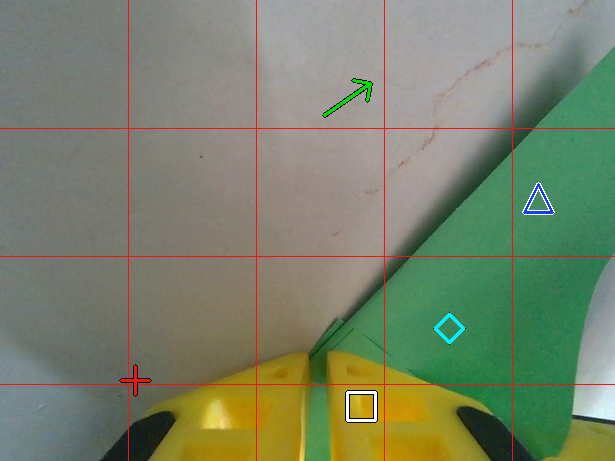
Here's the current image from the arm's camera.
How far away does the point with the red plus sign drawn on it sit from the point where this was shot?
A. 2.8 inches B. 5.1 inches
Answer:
A
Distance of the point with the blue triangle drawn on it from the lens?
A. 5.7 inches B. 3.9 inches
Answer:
B
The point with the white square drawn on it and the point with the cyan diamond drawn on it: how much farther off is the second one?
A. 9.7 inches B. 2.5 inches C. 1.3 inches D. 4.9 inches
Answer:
C
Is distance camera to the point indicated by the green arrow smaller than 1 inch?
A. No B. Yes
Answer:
A
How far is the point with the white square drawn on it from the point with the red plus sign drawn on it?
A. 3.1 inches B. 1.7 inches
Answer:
B
